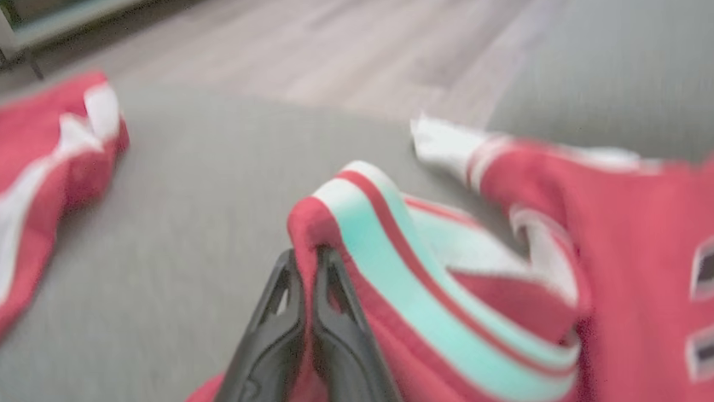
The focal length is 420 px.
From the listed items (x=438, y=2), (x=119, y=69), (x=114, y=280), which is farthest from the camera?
(x=438, y=2)

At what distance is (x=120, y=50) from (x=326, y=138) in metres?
1.826

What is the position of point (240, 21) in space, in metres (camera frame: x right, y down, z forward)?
(-0.509, -0.779, 1.822)

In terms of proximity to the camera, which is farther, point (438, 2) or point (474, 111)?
point (438, 2)

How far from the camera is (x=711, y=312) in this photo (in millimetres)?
145

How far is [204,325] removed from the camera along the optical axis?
0.581 ft

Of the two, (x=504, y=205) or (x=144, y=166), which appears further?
(x=144, y=166)

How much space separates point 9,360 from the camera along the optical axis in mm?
170

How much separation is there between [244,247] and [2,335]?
0.127m

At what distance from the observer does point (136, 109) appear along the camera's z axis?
0.381m

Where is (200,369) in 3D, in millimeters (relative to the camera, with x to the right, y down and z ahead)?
(-63, 69, 160)

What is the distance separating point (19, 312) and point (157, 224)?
83 mm

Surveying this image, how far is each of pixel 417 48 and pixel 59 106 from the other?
1.219 meters

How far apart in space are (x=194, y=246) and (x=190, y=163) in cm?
9.2

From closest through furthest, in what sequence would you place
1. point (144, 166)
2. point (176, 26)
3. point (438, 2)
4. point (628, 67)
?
point (144, 166), point (628, 67), point (438, 2), point (176, 26)

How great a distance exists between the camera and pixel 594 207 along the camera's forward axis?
0.600 feet

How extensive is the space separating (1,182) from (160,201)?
10.1 centimetres

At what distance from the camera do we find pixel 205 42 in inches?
66.18

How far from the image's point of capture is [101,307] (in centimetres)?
18.9

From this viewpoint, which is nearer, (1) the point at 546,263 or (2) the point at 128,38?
(1) the point at 546,263

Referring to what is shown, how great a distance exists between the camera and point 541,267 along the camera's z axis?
0.172 m

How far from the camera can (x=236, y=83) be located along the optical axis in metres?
1.322

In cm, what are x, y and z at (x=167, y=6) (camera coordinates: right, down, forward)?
(-100.6, -103.9, 218.1)
